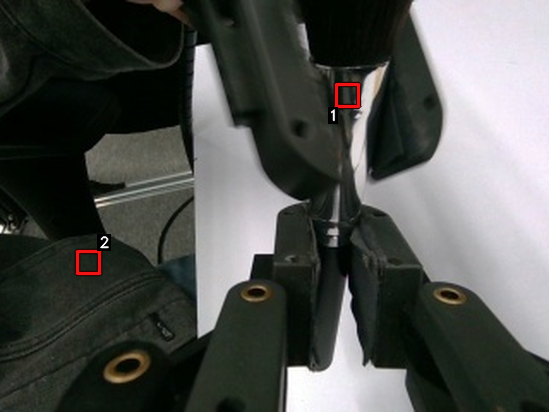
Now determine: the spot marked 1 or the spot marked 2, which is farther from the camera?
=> The spot marked 2.
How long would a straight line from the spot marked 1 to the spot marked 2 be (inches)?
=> 11.5 in.
